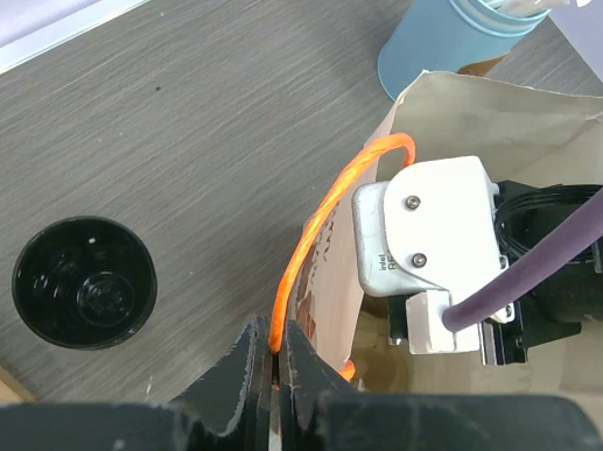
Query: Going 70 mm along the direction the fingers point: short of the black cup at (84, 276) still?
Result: yes
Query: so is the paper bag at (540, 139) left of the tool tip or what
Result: no
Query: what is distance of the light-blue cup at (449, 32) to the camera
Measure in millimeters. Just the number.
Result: 413
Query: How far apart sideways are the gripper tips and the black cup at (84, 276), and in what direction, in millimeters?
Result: 159 to the left
